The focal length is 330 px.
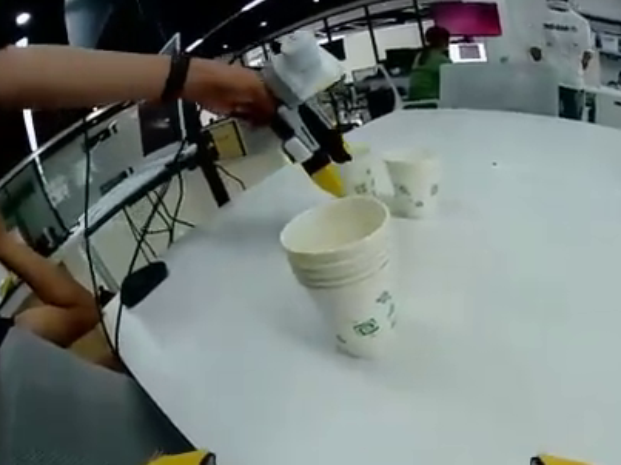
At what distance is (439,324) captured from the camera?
0.251 m

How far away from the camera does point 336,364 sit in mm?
251

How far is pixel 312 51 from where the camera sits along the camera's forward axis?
12.08 inches

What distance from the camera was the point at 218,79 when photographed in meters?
0.336

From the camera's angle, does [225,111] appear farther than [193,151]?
No

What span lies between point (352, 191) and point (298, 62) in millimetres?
196

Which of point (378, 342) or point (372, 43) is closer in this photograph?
point (378, 342)

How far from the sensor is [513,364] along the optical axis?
0.192m

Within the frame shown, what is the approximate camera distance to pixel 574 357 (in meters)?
0.172

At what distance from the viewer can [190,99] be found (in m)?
0.348

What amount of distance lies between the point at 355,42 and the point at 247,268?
5535 mm

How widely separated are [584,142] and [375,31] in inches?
206.65

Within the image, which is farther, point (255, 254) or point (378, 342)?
point (255, 254)

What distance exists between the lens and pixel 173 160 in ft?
1.804

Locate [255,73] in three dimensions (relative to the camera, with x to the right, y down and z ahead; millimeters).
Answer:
(-71, -189, 346)

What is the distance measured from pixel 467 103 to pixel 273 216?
0.873m

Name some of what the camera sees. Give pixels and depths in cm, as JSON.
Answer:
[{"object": "worktop", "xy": [617, 322], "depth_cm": 17.8}]

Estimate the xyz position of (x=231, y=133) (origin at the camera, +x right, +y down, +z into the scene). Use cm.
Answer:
(-111.3, -140.1, 428.7)
